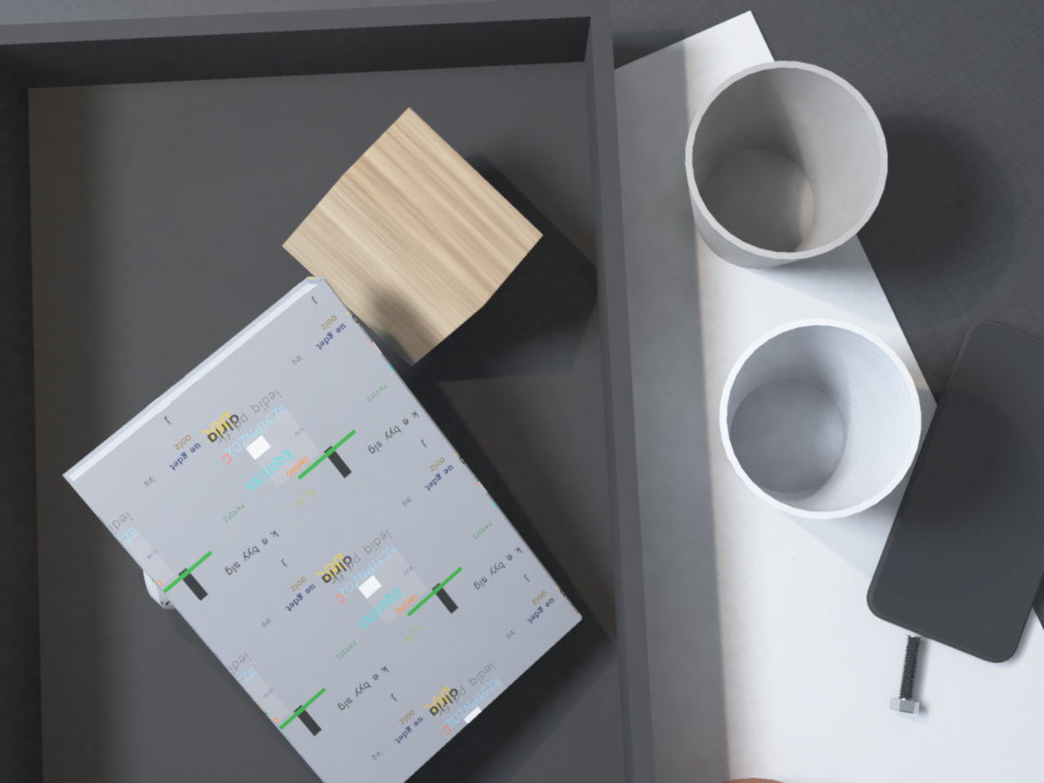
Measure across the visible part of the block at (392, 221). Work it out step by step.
Real size ~ 8.4 cm
Edge pixels: (343, 174), (482, 306)
Size in pixels = sqrt((482 - 343)**2 + (306 - 174)**2) = 192 px
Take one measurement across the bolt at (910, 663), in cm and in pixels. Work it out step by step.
Real size ~ 3.7 cm
Edge pixels: (903, 712), (914, 636)
Size in pixels = sqrt((914 - 903)**2 + (712 - 636)**2) = 77 px
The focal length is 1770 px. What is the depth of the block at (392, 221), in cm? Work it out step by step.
Depth = focal length * real size / size in pixels = 1770 * 8.4 / 192 = 77.4 cm
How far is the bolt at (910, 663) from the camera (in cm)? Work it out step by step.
Depth = focal length * real size / size in pixels = 1770 * 3.7 / 77 = 85.1 cm
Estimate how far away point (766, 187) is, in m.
0.89
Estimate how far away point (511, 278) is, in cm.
88.1
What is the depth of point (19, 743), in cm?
81.7
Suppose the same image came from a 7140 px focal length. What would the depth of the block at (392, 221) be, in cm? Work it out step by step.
Depth = focal length * real size / size in pixels = 7140 * 8.4 / 192 = 312.4 cm
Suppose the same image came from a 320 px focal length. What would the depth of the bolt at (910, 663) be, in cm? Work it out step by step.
Depth = focal length * real size / size in pixels = 320 * 3.7 / 77 = 15.4 cm
